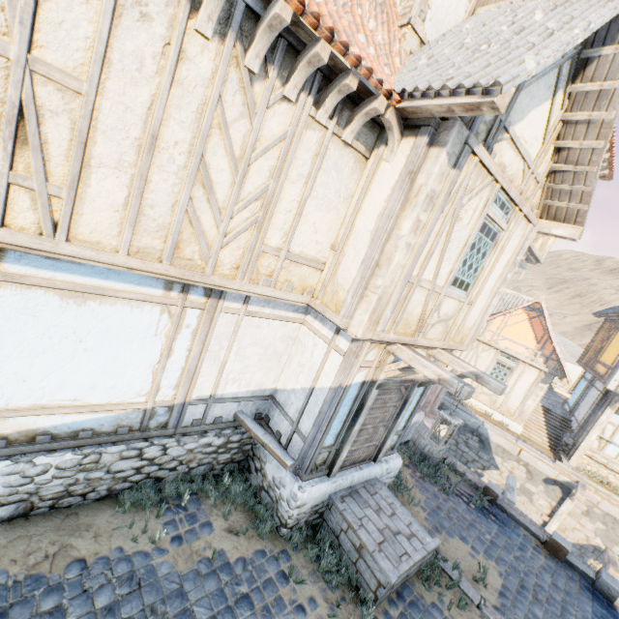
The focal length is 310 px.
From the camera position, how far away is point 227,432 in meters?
6.05

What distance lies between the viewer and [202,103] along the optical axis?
3.19m

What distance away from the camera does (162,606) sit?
4.03 m

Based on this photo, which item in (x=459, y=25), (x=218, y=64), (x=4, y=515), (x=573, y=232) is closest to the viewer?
(x=218, y=64)

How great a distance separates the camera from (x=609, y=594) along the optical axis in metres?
7.14

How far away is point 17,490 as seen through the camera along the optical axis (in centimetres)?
414

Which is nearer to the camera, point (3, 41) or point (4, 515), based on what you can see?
point (3, 41)

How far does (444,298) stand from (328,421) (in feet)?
9.64

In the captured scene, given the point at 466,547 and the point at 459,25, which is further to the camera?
the point at 466,547

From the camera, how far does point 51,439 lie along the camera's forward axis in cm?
432

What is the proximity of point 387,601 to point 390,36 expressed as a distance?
9.28 metres

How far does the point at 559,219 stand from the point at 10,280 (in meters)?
9.08

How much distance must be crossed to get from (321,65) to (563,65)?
4.30m

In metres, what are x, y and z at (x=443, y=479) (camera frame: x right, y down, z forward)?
(3.96, 5.01, 9.14)

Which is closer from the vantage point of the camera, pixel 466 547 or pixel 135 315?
pixel 135 315

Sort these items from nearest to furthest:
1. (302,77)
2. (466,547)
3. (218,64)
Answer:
1. (218,64)
2. (302,77)
3. (466,547)

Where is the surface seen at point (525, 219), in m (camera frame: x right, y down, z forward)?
(4.15, -1.74, 5.94)

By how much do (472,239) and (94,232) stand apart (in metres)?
5.21

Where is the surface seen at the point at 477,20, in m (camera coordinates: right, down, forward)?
(2.90, -4.98, 5.34)

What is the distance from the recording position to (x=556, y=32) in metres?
3.70

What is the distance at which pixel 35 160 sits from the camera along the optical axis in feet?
8.69

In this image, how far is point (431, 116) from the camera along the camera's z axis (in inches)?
149

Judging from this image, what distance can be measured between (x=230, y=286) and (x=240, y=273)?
8.9 inches
